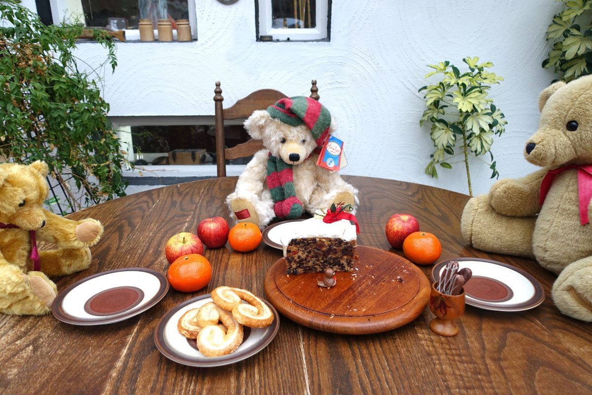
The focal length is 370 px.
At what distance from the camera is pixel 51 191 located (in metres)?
2.10

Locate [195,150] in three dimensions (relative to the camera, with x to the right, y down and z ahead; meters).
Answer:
(-0.65, -0.30, 2.40)

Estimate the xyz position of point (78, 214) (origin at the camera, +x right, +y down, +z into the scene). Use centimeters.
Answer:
(-67, 5, 115)

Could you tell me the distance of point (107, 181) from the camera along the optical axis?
189cm

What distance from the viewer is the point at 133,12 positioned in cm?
209

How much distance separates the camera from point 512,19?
6.36ft

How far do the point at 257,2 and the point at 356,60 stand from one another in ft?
1.96

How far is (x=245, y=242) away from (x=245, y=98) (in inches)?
37.5

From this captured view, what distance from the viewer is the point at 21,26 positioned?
1479mm

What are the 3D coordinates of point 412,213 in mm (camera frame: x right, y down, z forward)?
(390, 54, 1256)

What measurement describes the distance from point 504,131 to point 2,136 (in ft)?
7.75

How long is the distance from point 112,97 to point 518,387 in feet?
7.20

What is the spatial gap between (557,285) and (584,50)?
60.1 inches

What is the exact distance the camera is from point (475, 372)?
0.60 m

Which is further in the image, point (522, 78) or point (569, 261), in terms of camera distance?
point (522, 78)

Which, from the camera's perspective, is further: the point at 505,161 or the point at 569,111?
the point at 505,161

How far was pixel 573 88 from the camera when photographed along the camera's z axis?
2.63 feet

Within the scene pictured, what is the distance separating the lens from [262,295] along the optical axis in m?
0.81

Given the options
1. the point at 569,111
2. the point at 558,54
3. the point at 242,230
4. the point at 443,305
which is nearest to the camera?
the point at 443,305

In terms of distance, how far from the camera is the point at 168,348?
0.61 metres

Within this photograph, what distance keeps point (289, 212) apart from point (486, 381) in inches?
28.9

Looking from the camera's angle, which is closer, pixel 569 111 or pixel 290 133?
pixel 569 111

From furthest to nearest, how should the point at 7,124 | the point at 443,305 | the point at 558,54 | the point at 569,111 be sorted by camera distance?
the point at 558,54
the point at 7,124
the point at 569,111
the point at 443,305
